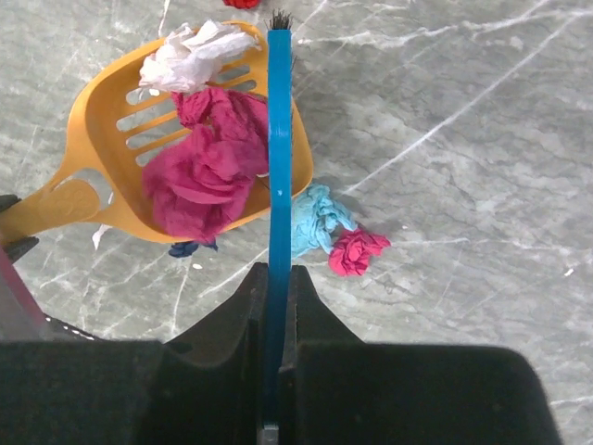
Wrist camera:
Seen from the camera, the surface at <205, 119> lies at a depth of 20 cm.
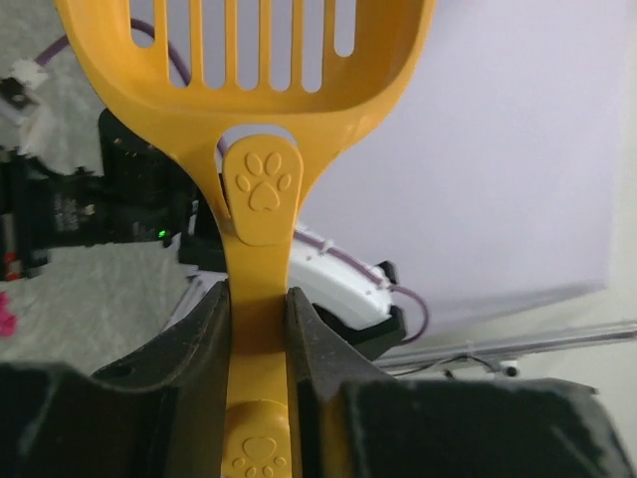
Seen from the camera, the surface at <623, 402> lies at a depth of 107 cm.
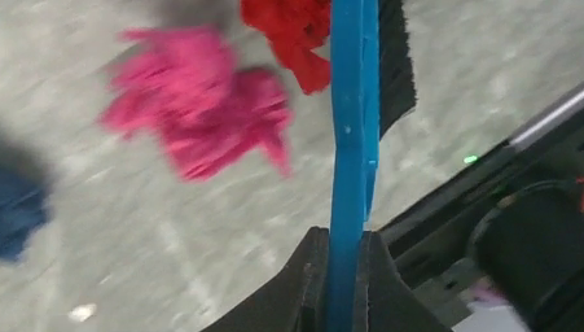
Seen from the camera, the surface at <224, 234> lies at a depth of 25 cm.
